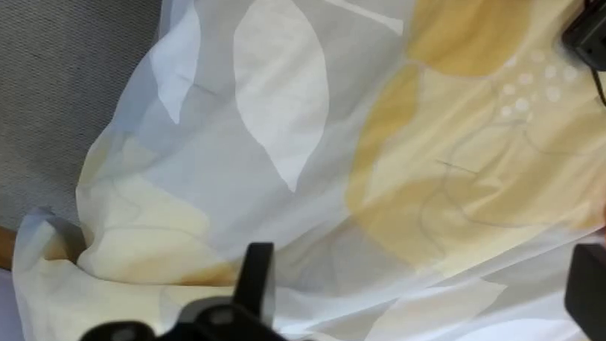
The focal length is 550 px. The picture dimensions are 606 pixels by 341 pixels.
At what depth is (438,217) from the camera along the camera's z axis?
0.585 meters

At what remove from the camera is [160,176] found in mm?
563

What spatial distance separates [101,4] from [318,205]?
815 mm

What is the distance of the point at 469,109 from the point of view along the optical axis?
53.9cm

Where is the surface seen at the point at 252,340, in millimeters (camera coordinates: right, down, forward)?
(-10, 33, 105)

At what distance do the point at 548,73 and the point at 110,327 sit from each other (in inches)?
21.88

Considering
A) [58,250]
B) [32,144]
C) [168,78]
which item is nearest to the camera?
[168,78]

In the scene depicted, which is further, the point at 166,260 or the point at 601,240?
the point at 601,240

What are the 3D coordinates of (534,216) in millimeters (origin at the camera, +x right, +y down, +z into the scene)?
(257, 51, 598)

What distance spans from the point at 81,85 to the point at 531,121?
0.991m

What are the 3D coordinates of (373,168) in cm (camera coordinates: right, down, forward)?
(7.3, -0.2, 56.1)

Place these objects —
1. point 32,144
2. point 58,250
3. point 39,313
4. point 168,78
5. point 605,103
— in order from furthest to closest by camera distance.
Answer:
point 32,144 > point 58,250 > point 39,313 > point 605,103 > point 168,78

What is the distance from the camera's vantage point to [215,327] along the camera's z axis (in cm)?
10.9

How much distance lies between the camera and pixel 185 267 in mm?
597

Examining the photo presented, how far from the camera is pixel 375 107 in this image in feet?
1.740

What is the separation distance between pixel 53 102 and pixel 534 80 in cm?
104.7

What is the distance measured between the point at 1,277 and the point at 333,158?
117.5 centimetres

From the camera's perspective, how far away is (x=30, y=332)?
689 mm

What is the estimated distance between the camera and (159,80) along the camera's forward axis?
55.1 centimetres

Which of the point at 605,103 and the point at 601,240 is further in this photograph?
the point at 601,240

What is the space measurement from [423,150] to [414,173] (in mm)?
33

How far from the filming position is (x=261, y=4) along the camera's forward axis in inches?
19.66

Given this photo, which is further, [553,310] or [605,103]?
[553,310]
